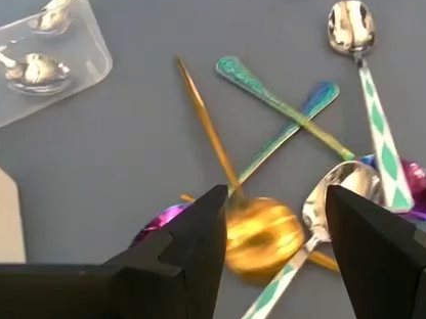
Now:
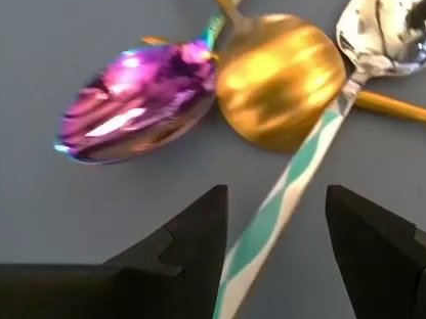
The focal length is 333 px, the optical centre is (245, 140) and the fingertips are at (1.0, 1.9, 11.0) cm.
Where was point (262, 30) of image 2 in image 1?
[253, 207]
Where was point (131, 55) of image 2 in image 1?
[174, 208]
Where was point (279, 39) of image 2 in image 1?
[263, 213]
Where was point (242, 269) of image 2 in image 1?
out of view
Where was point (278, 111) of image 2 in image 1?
[259, 255]
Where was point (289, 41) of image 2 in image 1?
[269, 214]
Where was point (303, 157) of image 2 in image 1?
[270, 291]
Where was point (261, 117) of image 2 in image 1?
[247, 257]
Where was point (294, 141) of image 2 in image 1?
[265, 280]
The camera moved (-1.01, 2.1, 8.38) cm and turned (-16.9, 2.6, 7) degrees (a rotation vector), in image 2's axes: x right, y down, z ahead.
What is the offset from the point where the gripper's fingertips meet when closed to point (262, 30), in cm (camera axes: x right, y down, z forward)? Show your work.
Same point in image 1: (253, 207)
Lens distortion: small
Without the rotation = (253, 207) rotated by (16.9, -2.6, -7) degrees = (240, 107)
Shift in y = 107 - 30 = 77 px
Pixels from centre = 107 - 140 = -33 px
Depth = (focal length · move down - pixels from centre · move ahead) / shift = (333 · 2.1 - (-33) · 8.38) / 77 = (699.3 - (-276.54)) / 77 = 975.84 / 77 = 12.7 cm
Right of the camera = (x - centre x) · depth / focal length = (262 - 245) · 12.7 / 333 = 0.6 cm
Down from the camera = (y - centre y) · depth / focal length = (30 - 140) · 12.7 / 333 = -4.2 cm
From the fingertips = (right, down, depth) - fingertips = (0.6, -4.2, 12.7) - (1.0, 1.9, 11.0) = (-0.4, -6.1, 1.7) cm
Would closing now pinch that exact spot? no
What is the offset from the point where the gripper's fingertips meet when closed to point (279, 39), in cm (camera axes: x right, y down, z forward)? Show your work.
Same point in image 1: (263, 213)
Lens distortion: small
Without the rotation = (263, 213) rotated by (16.9, -2.6, -7) degrees = (250, 112)
Shift in y = 112 - 39 = 73 px
Pixels from centre = 112 - 140 = -28 px
Depth = (focal length · move down - pixels from centre · move ahead) / shift = (333 · 2.1 - (-28) · 8.38) / 73 = (699.3 - (-234.64)) / 73 = 933.94 / 73 = 12.8 cm
Right of the camera = (x - centre x) · depth / focal length = (279 - 245) · 12.8 / 333 = 1.3 cm
Down from the camera = (y - centre y) · depth / focal length = (39 - 140) · 12.8 / 333 = -3.9 cm
From the fingertips = (right, down, depth) - fingertips = (1.3, -3.9, 12.8) - (1.0, 1.9, 11.0) = (0.3, -5.8, 1.8) cm
Would closing now pinch that exact spot? no
